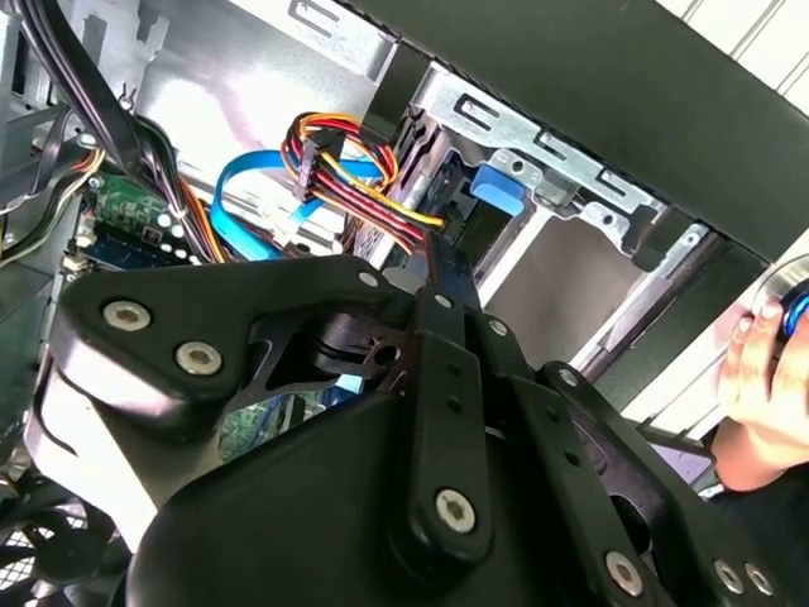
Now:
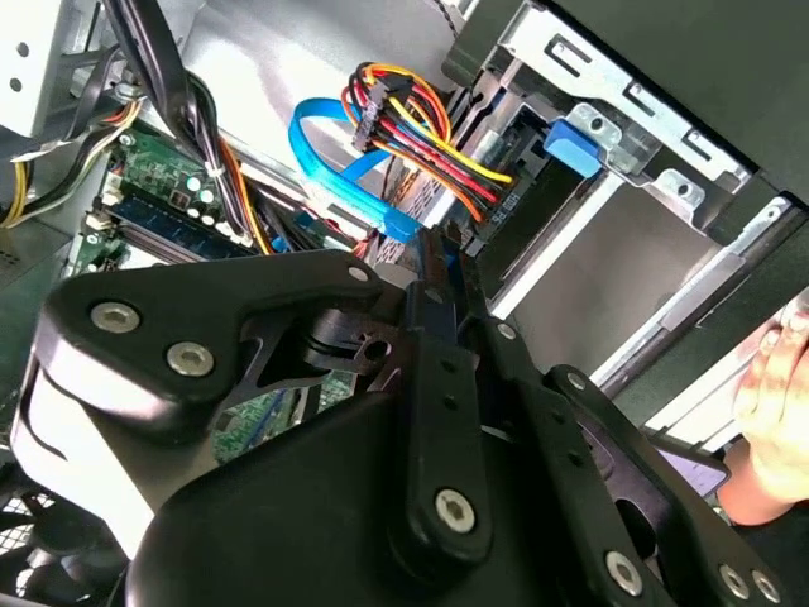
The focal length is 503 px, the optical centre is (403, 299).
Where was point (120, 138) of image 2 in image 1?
[89, 181]
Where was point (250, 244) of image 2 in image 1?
hidden
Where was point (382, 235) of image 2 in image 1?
hidden
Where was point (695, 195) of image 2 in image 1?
[620, 224]
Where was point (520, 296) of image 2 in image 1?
hidden
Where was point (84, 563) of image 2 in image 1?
[86, 590]
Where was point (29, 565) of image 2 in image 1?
[34, 596]
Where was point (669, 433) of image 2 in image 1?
[653, 424]
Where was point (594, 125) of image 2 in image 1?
[515, 168]
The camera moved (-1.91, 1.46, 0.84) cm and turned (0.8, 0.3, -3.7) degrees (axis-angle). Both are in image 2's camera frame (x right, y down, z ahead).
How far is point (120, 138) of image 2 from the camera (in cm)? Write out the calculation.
In image 1: (89, 181)
Lens distortion: small
Corrected for the turn = (89, 181) rotated by (-0.8, -0.3, 3.7) degrees = (94, 168)
Disparity in y = 168 − 138 = 30 px
Pixels from centre = 168 − 299 = -131 px
Depth = (focal length × move down − pixels from centre × move ahead) ÷ disparity = (503 × 1.46 − (-131) × 0.84) ÷ 30 = (734.38 − (-110.04)) ÷ 30 = 844.42 ÷ 30 = 28.1 cm
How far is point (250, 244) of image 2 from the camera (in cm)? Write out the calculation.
In image 1: hidden, so can't triangulate
Depth ≈ 29.2 cm
